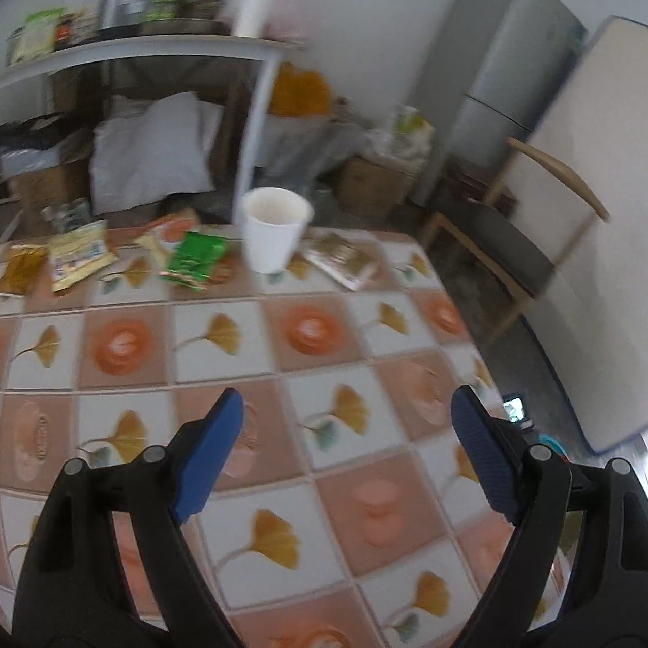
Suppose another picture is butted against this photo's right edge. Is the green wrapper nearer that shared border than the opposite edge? No
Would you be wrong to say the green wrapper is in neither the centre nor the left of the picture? Yes
